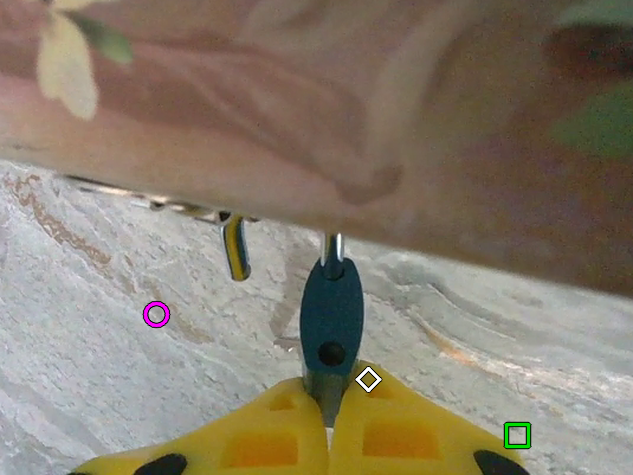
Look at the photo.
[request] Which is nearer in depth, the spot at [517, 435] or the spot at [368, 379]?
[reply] The spot at [368, 379].
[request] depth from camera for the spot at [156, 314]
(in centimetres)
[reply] 17.4 centimeters.
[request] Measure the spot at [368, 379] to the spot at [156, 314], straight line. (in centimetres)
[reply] 11.0 centimeters.
